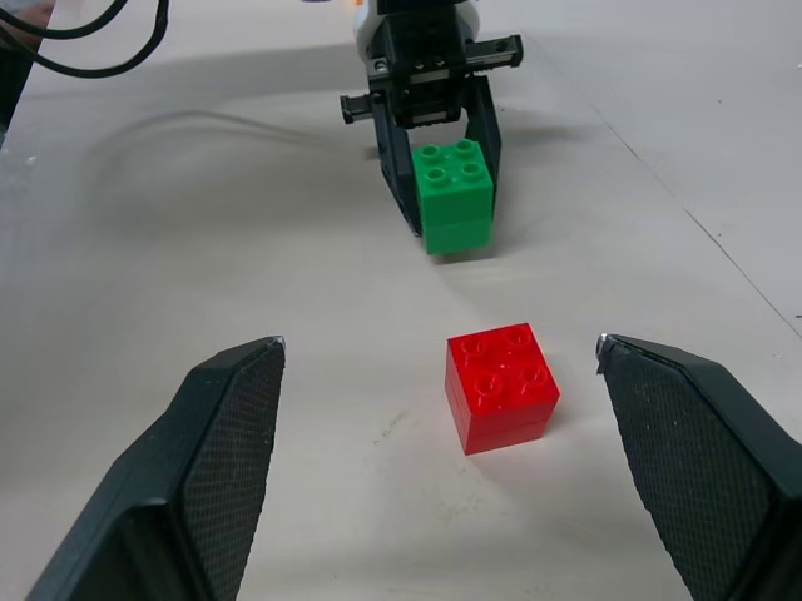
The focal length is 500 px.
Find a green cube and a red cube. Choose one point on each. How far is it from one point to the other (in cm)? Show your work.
Green cube: pixel (453, 174), depth ≈ 20.9 cm
Red cube: pixel (503, 391), depth ≈ 15.7 cm
Offset in the image plane ≈ 8.2 cm
Depth offset = 20.9 - 15.7 = 5.2 cm
Distance = sqrt(offset in the image plane^2 + depth offset^2) = sqrt(8.2^2 + 5.2^2) = 9.7 cm
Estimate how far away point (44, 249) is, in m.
0.253
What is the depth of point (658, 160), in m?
0.283
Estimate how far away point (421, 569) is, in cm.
15.8
